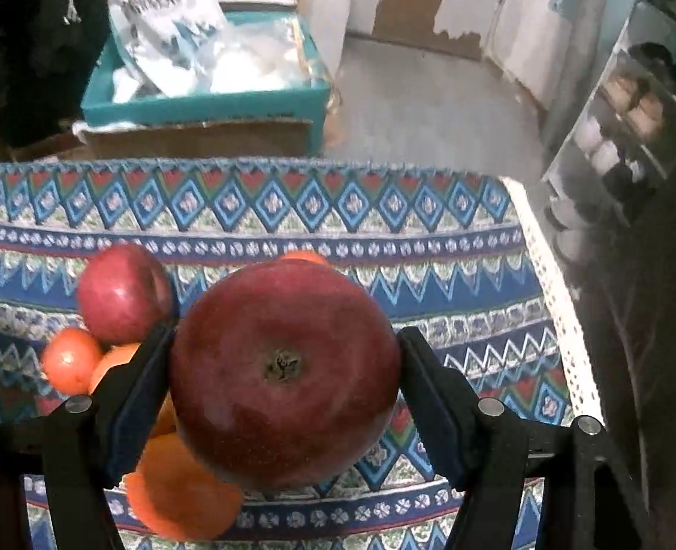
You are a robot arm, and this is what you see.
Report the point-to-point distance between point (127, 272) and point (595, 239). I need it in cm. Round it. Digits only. 109
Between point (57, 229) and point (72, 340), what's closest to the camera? point (72, 340)
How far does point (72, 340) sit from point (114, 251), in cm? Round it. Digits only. 7
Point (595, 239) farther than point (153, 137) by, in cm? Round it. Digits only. 43
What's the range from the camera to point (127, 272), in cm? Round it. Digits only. 20
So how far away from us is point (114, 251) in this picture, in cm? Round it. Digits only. 21
